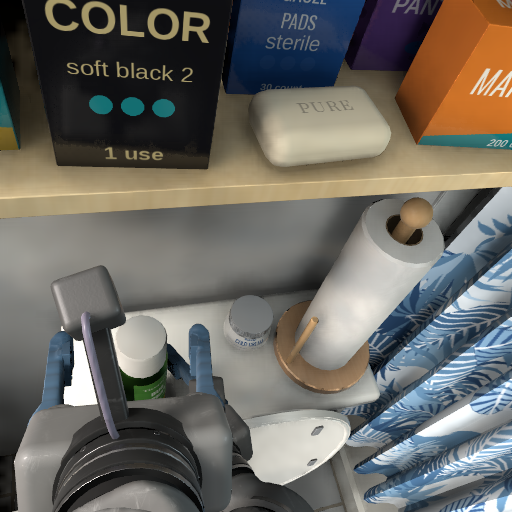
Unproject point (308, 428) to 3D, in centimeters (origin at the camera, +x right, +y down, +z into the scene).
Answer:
(7.0, 23.0, 62.6)

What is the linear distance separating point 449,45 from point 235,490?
357 mm

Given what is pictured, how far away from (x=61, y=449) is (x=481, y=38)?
0.974ft

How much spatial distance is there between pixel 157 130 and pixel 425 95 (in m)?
0.18

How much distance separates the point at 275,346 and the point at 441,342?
282 mm

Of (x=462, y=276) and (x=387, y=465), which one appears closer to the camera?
(x=462, y=276)

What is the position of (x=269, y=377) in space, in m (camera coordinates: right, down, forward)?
(0.020, 0.178, 0.685)

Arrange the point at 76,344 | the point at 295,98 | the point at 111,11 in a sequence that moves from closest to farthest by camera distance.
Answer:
the point at 111,11
the point at 295,98
the point at 76,344

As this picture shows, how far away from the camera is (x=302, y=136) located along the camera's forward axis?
0.854 feet

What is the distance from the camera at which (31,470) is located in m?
0.21

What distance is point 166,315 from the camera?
711mm

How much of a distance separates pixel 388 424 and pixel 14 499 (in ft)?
2.97

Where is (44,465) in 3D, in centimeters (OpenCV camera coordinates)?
(-9.4, 9.3, 20.7)

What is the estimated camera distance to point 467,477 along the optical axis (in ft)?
2.54

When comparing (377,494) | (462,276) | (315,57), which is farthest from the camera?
(377,494)

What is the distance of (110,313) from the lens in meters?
0.19

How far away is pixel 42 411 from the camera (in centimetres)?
23.9

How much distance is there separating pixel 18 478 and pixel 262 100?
22.8 centimetres

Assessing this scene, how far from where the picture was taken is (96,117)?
0.736ft

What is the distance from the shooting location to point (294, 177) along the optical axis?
0.904 feet

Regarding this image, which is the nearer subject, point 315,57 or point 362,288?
point 315,57

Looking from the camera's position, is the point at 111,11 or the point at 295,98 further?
the point at 295,98

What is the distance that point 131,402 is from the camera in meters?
0.25
